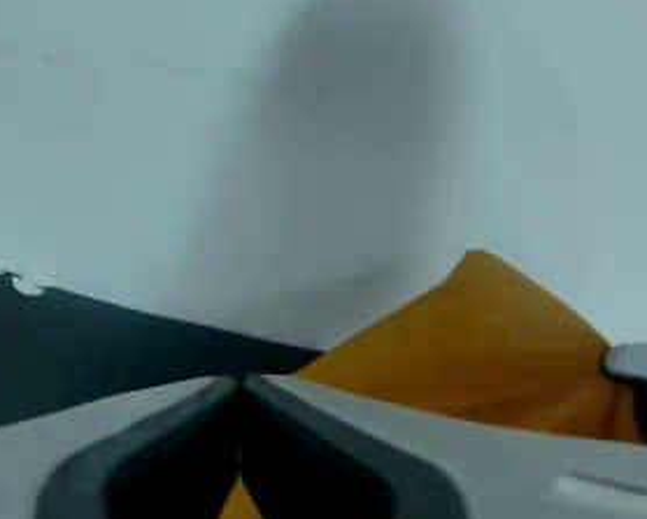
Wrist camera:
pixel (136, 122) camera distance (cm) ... 33.0
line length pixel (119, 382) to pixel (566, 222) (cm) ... 62.0
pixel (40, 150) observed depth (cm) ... 30.9
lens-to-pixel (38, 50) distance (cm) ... 27.9
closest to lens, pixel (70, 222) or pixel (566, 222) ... pixel (70, 222)
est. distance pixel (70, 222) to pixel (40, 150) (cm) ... 9.6
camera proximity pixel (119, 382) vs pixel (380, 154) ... pixel (119, 382)
